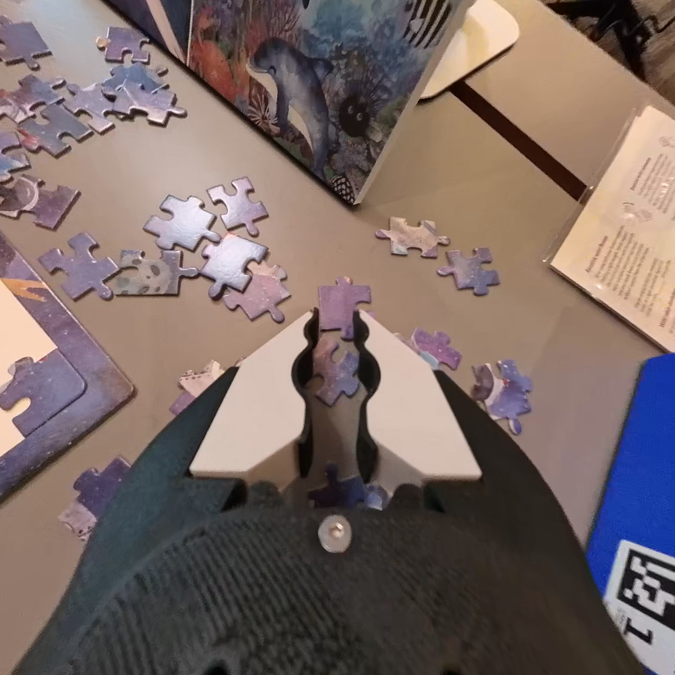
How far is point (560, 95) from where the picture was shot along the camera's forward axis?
0.809 feet

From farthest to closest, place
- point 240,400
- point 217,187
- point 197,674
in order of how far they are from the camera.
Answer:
point 217,187 > point 240,400 > point 197,674

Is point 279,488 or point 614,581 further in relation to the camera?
point 614,581

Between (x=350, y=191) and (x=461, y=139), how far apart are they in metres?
0.11

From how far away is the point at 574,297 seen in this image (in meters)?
0.19

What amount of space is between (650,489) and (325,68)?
0.27 m

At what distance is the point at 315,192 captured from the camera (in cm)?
18.7

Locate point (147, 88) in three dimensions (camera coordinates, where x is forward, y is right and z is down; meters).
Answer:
(0.189, -0.127, -0.166)

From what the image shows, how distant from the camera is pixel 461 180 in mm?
206

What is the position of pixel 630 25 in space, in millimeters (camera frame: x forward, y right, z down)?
(1298, 1345, -1429)

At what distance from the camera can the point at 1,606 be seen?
0.11 metres

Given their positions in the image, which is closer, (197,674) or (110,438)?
(197,674)

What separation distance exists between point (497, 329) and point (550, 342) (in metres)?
0.04

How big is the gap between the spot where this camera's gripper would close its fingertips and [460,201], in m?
0.13

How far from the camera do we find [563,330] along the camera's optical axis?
0.600ft

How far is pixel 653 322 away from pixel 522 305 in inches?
3.62

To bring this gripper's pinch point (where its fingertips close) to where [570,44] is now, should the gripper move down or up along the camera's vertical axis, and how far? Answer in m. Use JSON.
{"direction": "up", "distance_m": 0.264}

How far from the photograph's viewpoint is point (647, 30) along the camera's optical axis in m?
1.37

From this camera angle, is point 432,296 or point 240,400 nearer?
point 240,400

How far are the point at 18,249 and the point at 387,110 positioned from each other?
20.9 cm

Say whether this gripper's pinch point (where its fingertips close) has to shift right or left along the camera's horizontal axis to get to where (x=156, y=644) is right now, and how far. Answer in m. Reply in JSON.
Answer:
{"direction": "left", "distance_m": 0.025}

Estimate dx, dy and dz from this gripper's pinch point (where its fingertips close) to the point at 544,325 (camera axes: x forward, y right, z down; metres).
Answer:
(0.030, 0.133, 0.006)

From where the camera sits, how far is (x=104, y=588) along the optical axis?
46 mm

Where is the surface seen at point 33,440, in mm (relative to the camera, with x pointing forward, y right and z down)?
(128, -138, 47)

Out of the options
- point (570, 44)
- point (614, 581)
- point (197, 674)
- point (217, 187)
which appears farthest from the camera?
point (570, 44)

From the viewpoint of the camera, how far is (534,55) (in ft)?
0.84

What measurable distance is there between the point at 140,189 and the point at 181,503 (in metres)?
0.19
